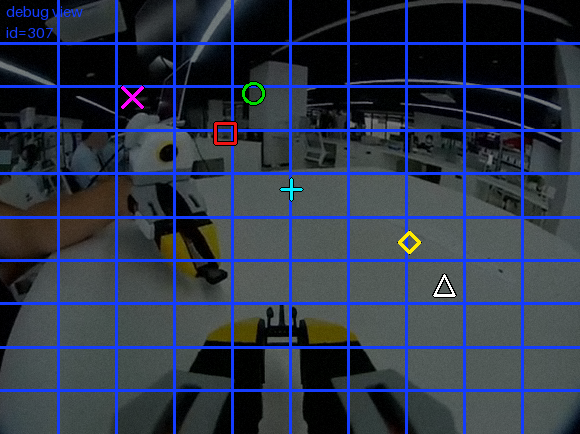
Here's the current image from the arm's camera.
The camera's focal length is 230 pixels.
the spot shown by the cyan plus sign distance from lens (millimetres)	556
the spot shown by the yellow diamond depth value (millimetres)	307
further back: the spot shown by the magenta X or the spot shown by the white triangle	spot shown by the magenta X
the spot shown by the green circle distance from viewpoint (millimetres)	4671
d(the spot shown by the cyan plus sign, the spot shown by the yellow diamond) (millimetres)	326
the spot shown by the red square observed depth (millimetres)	5334
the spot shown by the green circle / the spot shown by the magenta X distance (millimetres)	3071
